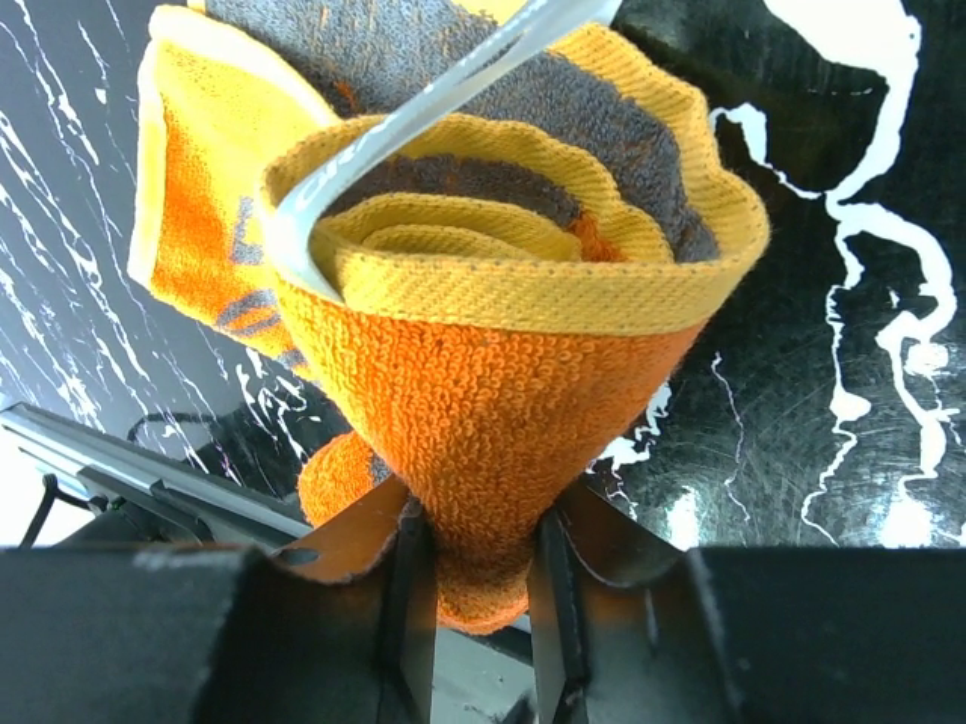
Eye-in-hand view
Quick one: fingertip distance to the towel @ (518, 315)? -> It's 8.5 centimeters.
